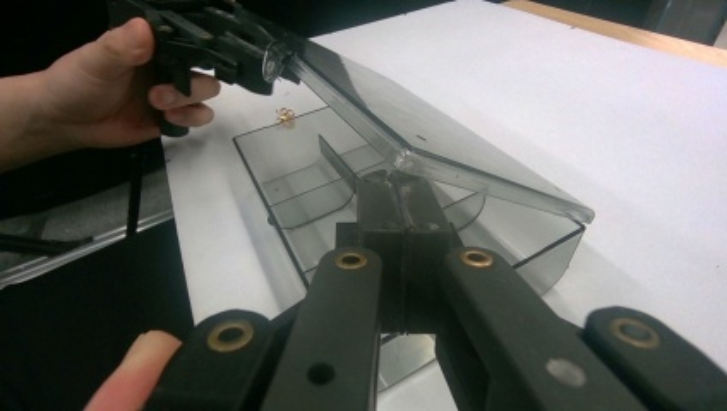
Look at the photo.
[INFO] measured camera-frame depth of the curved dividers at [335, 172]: 11.1 inches
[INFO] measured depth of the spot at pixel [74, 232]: 47.0 inches
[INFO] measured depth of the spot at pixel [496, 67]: 15.6 inches
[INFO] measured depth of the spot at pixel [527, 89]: 14.0 inches
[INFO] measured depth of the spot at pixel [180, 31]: 8.8 inches
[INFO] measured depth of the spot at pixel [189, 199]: 11.1 inches
